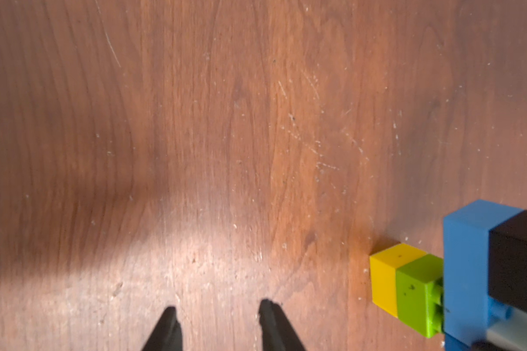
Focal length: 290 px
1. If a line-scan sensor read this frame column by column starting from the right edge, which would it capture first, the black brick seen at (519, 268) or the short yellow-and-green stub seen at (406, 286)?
The black brick.
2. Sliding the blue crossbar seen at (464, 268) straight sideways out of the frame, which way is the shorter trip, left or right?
Right.
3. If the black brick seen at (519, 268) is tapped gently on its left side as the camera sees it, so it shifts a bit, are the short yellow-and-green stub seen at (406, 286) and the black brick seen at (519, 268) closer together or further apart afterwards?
Further apart.
